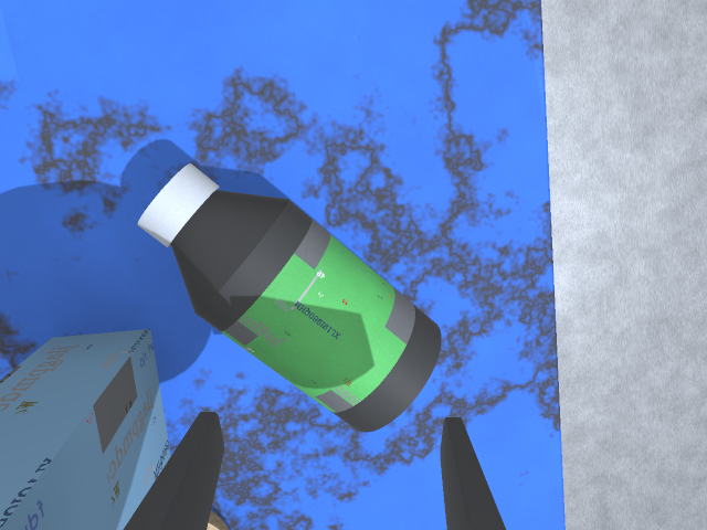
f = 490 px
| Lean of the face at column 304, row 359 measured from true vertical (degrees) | 69 |
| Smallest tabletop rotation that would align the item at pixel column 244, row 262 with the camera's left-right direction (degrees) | 41 |
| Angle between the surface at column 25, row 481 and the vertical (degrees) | 0 |
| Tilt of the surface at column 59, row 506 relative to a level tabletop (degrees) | 90 |
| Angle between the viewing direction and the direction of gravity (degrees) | 16 |
